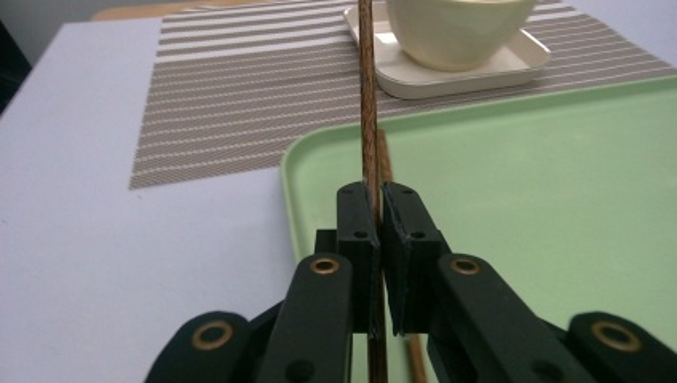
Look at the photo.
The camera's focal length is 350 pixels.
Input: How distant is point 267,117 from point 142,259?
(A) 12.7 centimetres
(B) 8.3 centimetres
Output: A
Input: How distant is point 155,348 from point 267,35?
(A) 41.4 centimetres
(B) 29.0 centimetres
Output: B
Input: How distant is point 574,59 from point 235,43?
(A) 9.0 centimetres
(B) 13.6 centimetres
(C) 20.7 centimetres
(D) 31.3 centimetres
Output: D
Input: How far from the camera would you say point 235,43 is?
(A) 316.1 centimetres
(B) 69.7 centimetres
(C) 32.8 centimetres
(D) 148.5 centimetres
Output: C
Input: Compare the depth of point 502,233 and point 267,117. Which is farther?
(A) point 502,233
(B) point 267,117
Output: B
